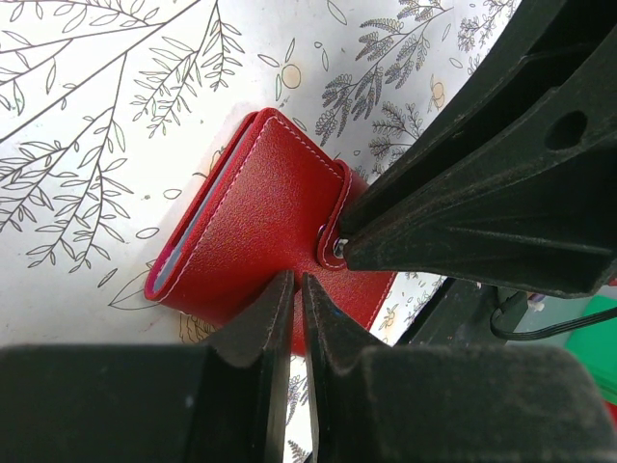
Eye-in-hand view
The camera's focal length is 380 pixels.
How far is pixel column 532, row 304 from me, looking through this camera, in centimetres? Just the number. 36.7
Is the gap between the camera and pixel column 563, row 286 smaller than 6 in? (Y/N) Y
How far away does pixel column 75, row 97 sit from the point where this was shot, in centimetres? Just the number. 10.5
